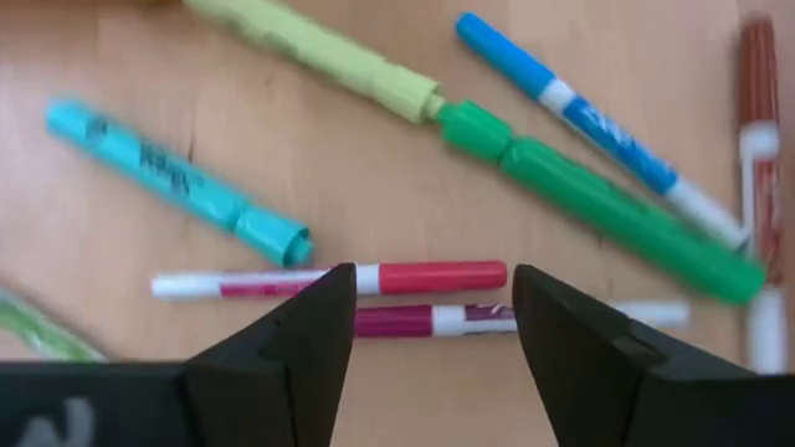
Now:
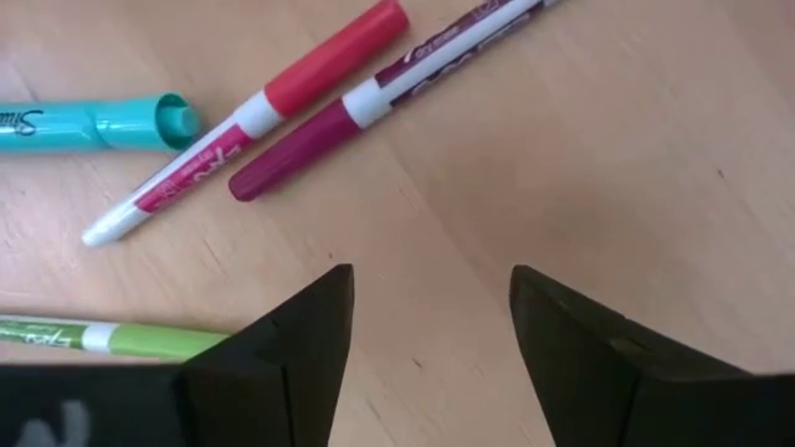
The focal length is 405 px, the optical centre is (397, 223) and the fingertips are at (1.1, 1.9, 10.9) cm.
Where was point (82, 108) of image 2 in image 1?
[234, 199]
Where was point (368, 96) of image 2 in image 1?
[453, 319]
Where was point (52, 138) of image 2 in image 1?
[195, 205]
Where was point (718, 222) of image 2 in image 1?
out of view
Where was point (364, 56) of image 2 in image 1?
[462, 287]
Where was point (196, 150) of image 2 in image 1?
[300, 278]
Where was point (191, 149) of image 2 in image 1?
[296, 274]
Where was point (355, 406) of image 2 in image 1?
out of view
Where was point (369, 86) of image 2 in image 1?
[457, 311]
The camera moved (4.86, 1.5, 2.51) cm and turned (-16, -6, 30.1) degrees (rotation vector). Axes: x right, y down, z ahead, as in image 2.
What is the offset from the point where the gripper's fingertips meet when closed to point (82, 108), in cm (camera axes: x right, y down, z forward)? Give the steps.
Match in image 1: (234, 199)
Lens distortion: small
Corrected for the turn = (234, 199) rotated by (16, 6, -30.1) degrees = (257, 165)
Parallax in x = 257 - 82 = 175 px
Pixels from centre = 257 - 397 = -140 px
Depth = (focal length * move right - pixels from centre * move ahead) / parallax = (405 * 4.86 - (-140) * 2.51) / 175 = (1968.3 - (-351.4)) / 175 = 2319.7 / 175 = 13.3 cm
Right of the camera ~ -10.5 cm
Down from the camera ~ -3.8 cm
Offset = (right, down, depth) - fingertips = (-10.5, -3.8, 13.3) - (1.1, 1.9, 10.9) = (-11.6, -5.7, 2.4) cm
If I closed now, would that point be between the fingertips? no
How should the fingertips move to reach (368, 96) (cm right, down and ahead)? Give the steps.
Match in image 1: (453, 319)
Lens distortion: small
Corrected for the turn = (453, 319) rotated by (16, 6, -30.1) degrees = (506, 158)
Parallax in x = 506 - 368 = 138 px
Pixels from centre = 506 - 397 = 109 px
Depth = (focal length * move right - pixels from centre * move ahead) / parallax = (405 * 4.86 - 109 * 2.51) / 138 = (1968.3 - 273.59) / 138 = 1694.71 / 138 = 12.3 cm
Right of the camera = (x - centre x) * depth / focal length = (368 - 397) * 12.3 / 405 = -0.9 cm
Down from the camera = (y - centre y) * depth / focal length = (96 - 223) * 12.3 / 405 = -3.9 cm
Offset = (right, down, depth) - fingertips = (-0.9, -3.9, 12.3) - (1.1, 1.9, 10.9) = (-2.0, -5.8, 1.4) cm
If I closed now, would that point be between the fingertips? no
